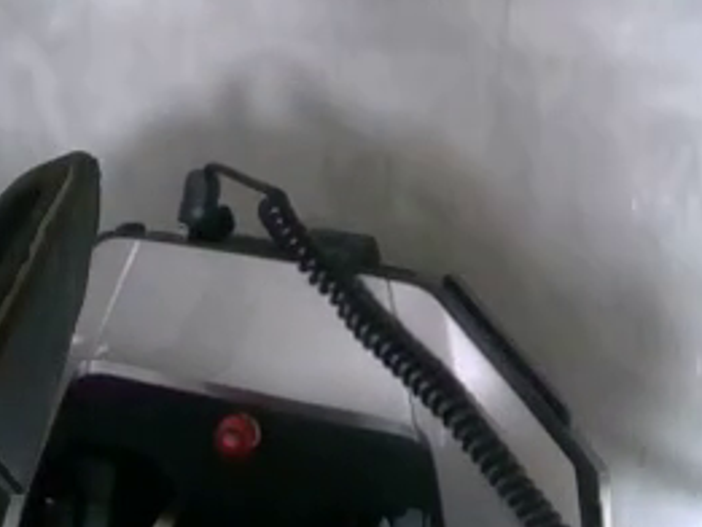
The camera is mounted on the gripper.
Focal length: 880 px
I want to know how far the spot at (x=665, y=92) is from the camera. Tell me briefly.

72.7 centimetres or so.

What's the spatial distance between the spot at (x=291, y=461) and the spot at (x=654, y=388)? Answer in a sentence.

It's about 34.3 centimetres.

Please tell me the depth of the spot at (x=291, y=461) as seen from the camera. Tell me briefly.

59.7 centimetres or so.

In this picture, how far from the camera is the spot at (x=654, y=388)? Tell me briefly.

Approximately 76.2 centimetres.

